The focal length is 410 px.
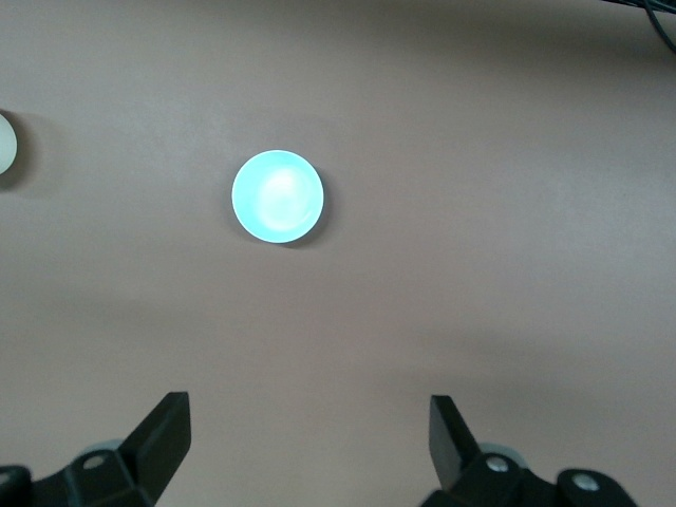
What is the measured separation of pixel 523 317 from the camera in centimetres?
58.3

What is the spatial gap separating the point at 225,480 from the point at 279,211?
0.414m

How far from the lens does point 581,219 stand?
1.865 feet

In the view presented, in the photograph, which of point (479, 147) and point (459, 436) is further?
point (479, 147)

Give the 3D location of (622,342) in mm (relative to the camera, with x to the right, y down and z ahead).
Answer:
(406, 126, 582)

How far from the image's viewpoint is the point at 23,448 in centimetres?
61.9

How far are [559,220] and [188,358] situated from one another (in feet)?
1.865

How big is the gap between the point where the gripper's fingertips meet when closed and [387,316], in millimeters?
432

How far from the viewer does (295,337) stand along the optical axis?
1.949 feet

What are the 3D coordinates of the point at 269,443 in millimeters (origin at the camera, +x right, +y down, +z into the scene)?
(-106, 282, 609)

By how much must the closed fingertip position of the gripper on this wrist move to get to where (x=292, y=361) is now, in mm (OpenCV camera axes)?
(-60, 96, 434)

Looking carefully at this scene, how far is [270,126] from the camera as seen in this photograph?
0.569m

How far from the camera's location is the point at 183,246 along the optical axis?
587 mm

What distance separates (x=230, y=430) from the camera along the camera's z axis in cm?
60.9

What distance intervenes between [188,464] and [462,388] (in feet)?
1.400

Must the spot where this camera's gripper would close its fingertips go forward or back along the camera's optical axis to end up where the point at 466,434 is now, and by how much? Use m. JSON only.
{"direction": "back", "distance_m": 0.044}

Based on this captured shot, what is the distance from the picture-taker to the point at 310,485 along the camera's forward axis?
61.4 cm

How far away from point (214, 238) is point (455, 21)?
44.7 centimetres

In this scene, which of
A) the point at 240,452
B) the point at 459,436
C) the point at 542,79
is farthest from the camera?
the point at 240,452

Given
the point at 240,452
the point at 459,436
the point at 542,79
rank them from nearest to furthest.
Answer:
the point at 459,436 < the point at 542,79 < the point at 240,452

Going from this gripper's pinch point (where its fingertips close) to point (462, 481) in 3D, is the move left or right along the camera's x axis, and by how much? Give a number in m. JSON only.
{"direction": "right", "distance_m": 0.041}

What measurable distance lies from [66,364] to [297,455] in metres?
0.372

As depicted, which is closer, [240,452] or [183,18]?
[183,18]

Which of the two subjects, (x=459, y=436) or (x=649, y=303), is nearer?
(x=459, y=436)

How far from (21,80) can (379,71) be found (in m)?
0.503

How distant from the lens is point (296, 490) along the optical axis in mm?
615

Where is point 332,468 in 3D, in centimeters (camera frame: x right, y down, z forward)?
(-1.3, 32.0, 61.0)
